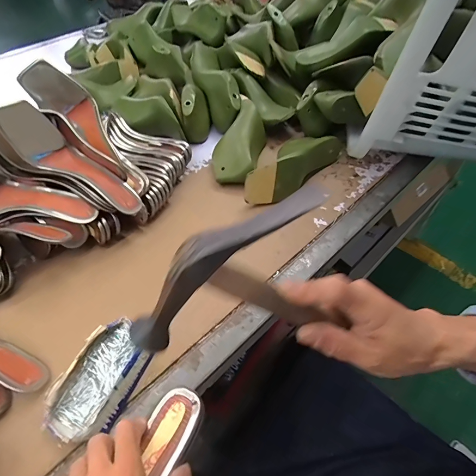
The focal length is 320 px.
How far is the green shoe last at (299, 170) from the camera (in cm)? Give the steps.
Opposite edges: (247, 203), (336, 137)
Actual span ~ 20.3 cm
Span in pixels = sqrt((336 - 247)**2 + (203 - 137)**2) = 111 px
Depth = focal length * actual span / span in pixels = 320 * 20.3 / 111 = 58.5 cm
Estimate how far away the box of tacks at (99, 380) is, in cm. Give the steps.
Opposite edges: (131, 322), (49, 430)
Actual span ~ 16.3 cm
Span in pixels = sqrt((131 - 49)**2 + (430 - 322)**2) = 136 px
Depth = focal length * actual span / span in pixels = 320 * 16.3 / 136 = 38.4 cm
